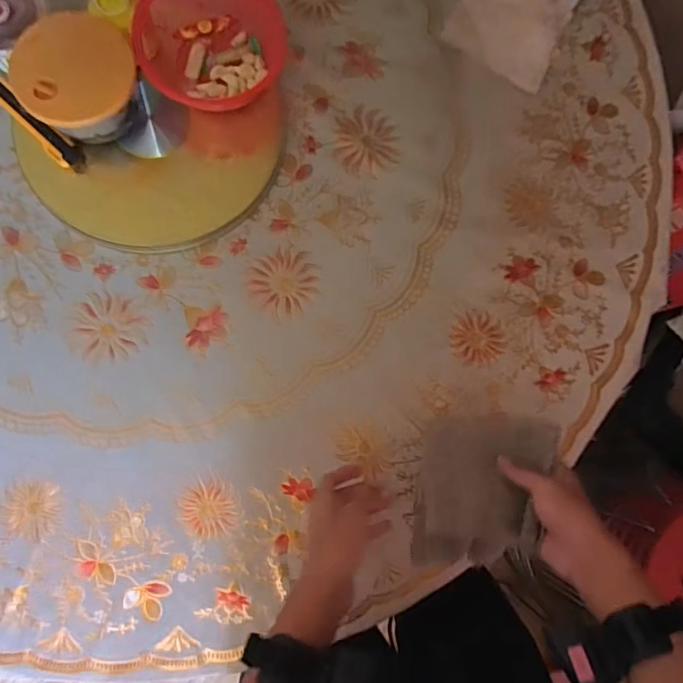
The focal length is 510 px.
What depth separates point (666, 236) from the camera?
27.07 inches

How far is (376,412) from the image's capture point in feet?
2.067

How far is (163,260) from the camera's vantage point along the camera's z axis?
63.6 cm

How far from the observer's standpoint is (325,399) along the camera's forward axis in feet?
2.059

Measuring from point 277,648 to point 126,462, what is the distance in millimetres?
314

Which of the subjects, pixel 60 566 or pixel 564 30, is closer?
pixel 60 566

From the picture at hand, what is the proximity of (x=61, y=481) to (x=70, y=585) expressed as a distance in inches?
4.66

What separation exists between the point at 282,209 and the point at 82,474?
0.400 m

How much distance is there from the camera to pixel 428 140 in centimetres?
69.1

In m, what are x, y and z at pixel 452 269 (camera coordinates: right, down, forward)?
(0.142, -0.091, 0.665)

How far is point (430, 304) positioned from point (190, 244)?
310 millimetres

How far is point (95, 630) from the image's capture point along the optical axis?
22.14 inches

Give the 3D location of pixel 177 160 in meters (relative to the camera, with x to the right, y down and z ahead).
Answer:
(-0.207, -0.227, 0.656)

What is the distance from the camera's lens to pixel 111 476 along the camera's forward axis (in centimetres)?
59.4

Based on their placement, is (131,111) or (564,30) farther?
(564,30)

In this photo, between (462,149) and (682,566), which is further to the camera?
(682,566)

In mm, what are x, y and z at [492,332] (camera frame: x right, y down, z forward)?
(192, -10, 655)

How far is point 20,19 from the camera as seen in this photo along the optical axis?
58.4 centimetres

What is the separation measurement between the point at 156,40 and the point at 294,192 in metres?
0.245

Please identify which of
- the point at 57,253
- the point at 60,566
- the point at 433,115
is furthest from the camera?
the point at 433,115

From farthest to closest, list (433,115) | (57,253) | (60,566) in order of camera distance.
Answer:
(433,115), (57,253), (60,566)

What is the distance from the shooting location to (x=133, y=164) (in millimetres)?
650

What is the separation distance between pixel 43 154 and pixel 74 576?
19.74 inches
